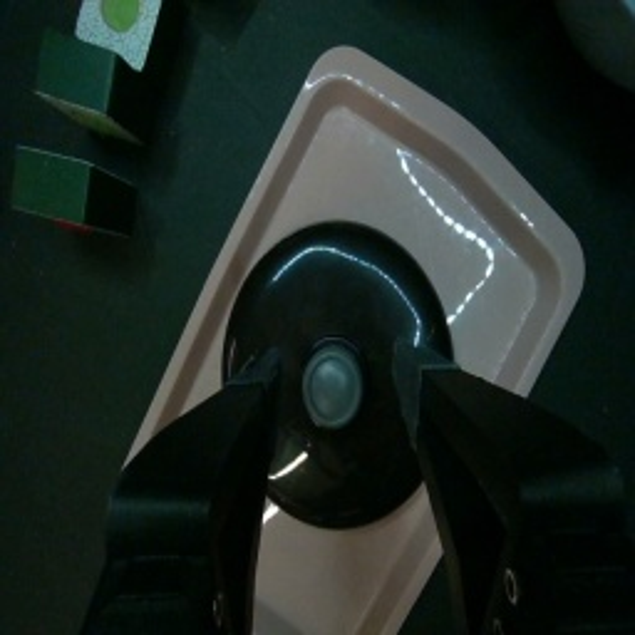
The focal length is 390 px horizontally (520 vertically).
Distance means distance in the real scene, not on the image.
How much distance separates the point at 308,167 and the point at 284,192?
0.017m

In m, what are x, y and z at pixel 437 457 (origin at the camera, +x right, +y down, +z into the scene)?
(0.036, 0.031, 0.117)

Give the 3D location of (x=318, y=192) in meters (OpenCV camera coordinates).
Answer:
(0.001, -0.052, 0.213)

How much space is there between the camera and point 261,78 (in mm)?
216

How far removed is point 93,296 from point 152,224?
0.049 meters

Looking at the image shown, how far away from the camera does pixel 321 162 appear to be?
21.2 cm

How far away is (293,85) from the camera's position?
0.704 ft

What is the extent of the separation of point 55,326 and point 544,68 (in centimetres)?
29.8

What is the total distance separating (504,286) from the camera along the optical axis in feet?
0.675

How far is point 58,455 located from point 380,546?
7.73 inches

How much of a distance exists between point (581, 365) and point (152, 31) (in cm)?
26.2

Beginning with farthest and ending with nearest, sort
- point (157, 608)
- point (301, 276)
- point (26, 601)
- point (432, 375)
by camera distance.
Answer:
point (26, 601) → point (301, 276) → point (432, 375) → point (157, 608)

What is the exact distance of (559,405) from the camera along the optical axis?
20.9 cm

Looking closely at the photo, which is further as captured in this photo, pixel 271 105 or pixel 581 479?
pixel 271 105

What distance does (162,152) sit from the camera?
8.78 inches

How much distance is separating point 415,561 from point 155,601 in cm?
17.4

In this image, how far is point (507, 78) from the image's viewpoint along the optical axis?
0.676 ft

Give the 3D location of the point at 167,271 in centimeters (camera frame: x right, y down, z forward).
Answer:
(-8.6, -2.0, 22.4)

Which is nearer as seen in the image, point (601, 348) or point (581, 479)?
point (581, 479)

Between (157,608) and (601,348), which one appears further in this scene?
(601,348)

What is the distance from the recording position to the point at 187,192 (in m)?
0.222

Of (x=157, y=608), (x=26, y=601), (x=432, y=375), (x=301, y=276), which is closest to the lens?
(x=157, y=608)

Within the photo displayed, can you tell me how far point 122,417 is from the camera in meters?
0.230
